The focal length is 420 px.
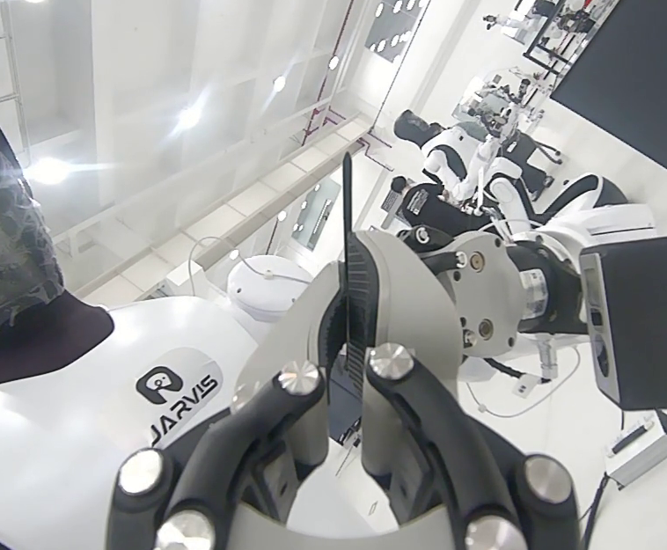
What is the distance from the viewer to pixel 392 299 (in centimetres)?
10.6

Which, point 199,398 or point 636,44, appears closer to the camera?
point 199,398

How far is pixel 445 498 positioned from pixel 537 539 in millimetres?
15

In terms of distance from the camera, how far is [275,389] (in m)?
0.087

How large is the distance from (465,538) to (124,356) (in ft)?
1.235

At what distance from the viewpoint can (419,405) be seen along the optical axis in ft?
0.272

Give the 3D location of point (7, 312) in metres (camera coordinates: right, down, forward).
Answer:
(-0.299, 0.035, 0.381)

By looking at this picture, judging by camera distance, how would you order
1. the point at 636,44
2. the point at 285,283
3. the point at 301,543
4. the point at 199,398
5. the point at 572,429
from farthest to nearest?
1. the point at 572,429
2. the point at 636,44
3. the point at 285,283
4. the point at 199,398
5. the point at 301,543

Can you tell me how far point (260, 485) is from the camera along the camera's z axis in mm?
80

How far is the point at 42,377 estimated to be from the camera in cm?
35.8

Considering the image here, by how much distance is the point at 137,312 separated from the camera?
43.5 centimetres

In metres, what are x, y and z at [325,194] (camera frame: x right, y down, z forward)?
(-0.021, -1.257, 6.480)

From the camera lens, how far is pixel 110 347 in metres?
0.385

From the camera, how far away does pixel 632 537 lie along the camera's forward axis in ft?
3.927

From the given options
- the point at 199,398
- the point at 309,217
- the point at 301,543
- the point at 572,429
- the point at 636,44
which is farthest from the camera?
the point at 309,217

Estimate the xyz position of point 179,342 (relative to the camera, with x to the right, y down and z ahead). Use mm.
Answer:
(-143, 64, 406)

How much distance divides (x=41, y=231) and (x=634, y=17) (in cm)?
163.6

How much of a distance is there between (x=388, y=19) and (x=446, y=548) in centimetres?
726.2

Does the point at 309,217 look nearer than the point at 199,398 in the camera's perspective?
No

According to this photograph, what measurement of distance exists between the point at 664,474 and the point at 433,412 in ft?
5.314

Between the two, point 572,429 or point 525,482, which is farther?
point 572,429

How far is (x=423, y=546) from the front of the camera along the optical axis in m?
0.064

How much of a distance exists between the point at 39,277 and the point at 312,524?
1.164 ft
